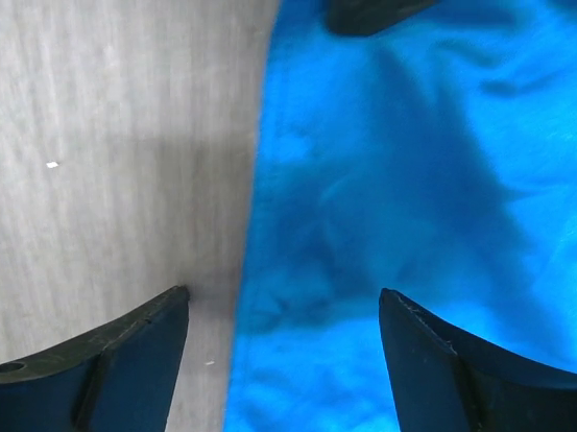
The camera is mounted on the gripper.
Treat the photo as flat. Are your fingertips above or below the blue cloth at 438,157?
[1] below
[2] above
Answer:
1
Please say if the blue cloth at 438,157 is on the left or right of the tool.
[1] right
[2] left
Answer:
1
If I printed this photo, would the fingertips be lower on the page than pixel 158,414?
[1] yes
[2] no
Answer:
2
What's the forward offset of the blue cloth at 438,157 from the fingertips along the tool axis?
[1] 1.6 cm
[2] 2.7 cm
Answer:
2
